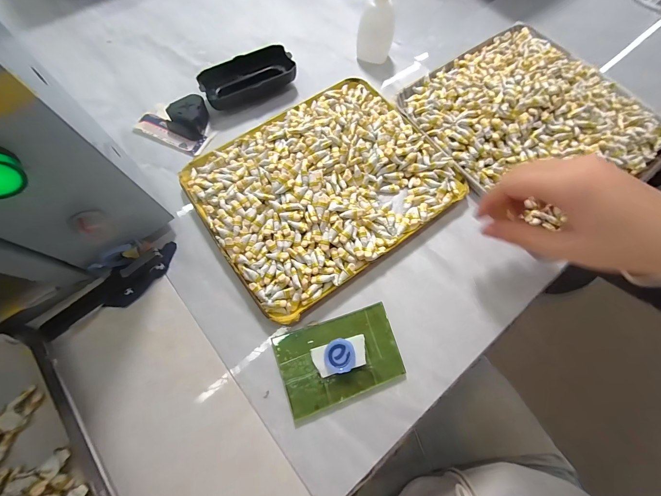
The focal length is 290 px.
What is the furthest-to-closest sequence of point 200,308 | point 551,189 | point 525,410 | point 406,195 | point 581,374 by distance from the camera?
point 581,374
point 525,410
point 406,195
point 200,308
point 551,189

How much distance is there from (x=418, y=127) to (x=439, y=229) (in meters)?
0.119

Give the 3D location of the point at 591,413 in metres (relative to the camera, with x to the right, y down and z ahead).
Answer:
(0.811, 0.515, 0.891)

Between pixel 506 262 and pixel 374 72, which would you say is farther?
pixel 374 72

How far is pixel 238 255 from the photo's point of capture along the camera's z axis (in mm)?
271

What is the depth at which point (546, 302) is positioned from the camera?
37.66 inches

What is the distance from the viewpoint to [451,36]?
1.317 feet

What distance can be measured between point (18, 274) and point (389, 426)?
31.3 cm

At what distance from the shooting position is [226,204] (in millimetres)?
288

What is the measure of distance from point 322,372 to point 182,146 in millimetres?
286

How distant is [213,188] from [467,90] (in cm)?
30.1

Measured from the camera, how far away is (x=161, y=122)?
1.095 feet

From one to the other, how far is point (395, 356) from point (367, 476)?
0.311ft

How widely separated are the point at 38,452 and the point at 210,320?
0.160 metres

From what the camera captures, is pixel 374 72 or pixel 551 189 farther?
pixel 374 72

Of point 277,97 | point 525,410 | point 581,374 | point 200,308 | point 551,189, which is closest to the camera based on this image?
point 551,189

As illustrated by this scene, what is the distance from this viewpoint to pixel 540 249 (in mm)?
212

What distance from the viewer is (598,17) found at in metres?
0.414

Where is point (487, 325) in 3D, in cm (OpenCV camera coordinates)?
(14.3, 7.1, 26.1)

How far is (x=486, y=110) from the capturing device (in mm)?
312

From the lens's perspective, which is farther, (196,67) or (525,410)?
(525,410)

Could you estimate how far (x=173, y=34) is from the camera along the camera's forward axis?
0.390 m

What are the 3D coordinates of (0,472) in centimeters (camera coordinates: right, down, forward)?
(-24.7, 16.8, 21.4)
